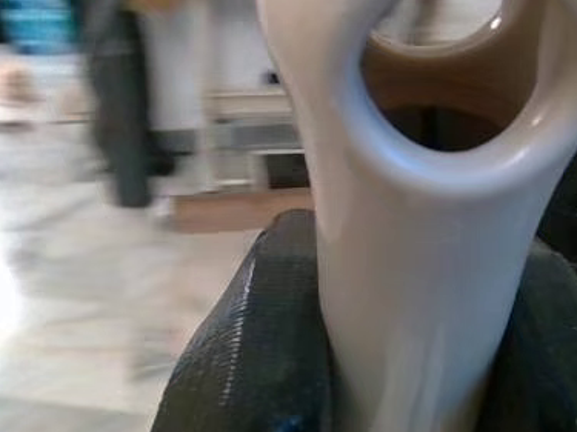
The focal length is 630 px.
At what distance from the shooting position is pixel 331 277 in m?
0.063

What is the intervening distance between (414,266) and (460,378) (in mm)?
18

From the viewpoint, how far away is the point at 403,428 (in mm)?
71

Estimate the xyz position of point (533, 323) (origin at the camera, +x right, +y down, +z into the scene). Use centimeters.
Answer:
(2.8, 1.2, 6.9)

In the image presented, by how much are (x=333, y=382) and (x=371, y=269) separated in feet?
0.056

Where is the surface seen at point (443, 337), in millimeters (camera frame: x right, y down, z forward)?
(16, 12, 62)

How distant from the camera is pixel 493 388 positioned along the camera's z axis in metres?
0.075

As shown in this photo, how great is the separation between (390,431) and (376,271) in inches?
0.93

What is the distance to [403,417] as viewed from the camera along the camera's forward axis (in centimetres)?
7.0

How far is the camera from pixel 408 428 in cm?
7.1

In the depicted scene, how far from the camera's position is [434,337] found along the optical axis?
62 millimetres

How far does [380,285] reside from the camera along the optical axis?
0.059m

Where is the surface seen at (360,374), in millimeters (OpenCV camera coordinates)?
(8, 17, 67)

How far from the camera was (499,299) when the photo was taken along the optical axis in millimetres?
61

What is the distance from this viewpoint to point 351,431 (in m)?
0.074
